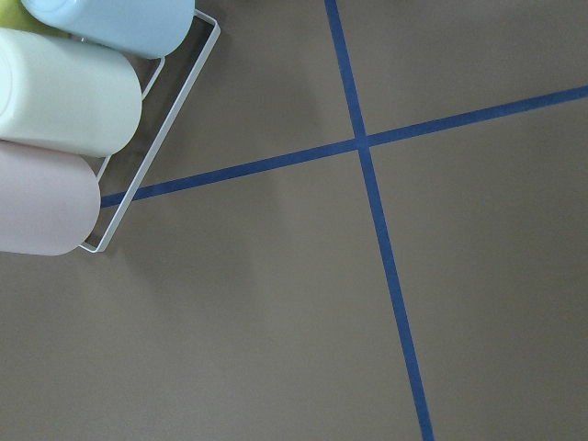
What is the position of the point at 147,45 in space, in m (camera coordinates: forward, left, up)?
(0.295, 0.102, 0.123)

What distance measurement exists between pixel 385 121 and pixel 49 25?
26.5cm

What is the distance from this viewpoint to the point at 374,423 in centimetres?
38.4

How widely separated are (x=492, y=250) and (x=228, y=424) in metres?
0.286

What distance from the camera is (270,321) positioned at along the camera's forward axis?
0.390 metres

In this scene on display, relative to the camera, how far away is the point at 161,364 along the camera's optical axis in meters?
0.396

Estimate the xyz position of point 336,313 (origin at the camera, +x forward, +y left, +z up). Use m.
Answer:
(0.387, -0.038, -0.082)

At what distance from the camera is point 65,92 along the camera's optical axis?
0.259 meters

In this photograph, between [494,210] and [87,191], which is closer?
[87,191]

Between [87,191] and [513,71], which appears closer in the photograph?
[87,191]

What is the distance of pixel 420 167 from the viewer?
0.382m

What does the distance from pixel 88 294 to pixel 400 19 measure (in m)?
0.381

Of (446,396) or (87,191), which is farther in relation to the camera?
(446,396)

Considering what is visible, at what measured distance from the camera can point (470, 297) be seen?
1.244 ft

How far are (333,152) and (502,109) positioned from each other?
15.4cm

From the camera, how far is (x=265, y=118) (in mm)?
391

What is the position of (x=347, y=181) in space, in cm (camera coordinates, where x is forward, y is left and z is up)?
(38.7, -4.8, 3.8)

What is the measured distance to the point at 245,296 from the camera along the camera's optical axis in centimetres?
39.2

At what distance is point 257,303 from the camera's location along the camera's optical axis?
391 mm

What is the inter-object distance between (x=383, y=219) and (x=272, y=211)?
0.330 feet

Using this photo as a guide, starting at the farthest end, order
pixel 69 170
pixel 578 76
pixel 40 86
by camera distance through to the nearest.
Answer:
pixel 578 76
pixel 69 170
pixel 40 86

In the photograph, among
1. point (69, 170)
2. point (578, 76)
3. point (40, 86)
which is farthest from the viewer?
point (578, 76)

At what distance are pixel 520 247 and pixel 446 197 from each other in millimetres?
77
